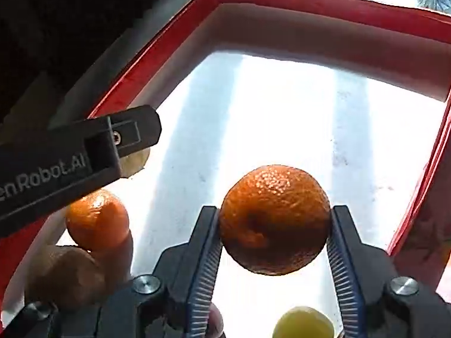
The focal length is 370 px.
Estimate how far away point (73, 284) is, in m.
0.146
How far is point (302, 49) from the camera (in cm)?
24.0
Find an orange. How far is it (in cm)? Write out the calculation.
Location: (274, 215)
Edge pixels: (219, 220), (329, 220)
Size in the image = 329 − 219 = 110 px
True size ≈ 3.4 cm
Distance = focal length × true size ÷ size in the image = 370 × 3.4 ÷ 110 = 11.4 cm
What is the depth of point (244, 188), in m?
0.112
